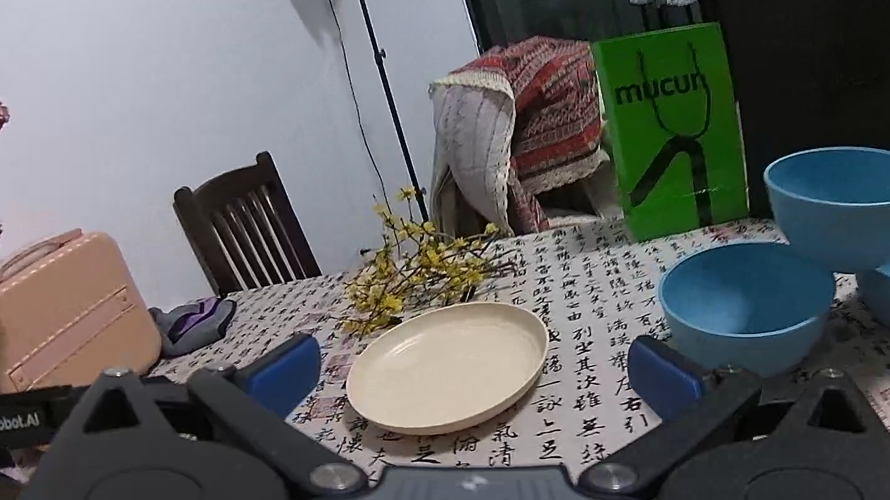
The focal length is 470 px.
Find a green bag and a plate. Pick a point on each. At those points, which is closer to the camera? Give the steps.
Green bag: pixel (666, 83), depth ≈ 54.9 cm
Plate: pixel (455, 366), depth ≈ 46.3 cm
Depths: 46.3 < 54.9
Closer: plate
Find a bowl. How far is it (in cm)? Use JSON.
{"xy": [849, 208], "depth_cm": 24.2}
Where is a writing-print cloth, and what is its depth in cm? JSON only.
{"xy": [588, 283], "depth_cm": 56.1}
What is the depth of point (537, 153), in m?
1.183
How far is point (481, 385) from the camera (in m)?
0.429
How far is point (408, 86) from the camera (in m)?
1.938
